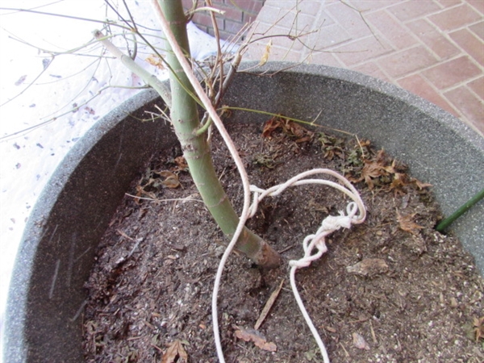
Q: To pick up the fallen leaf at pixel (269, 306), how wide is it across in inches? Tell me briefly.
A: Close to 0.3 inches.
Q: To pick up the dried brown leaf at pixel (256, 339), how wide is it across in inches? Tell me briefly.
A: Close to 0.5 inches.
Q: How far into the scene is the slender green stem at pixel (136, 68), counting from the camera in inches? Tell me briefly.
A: It's about 18.7 inches away.
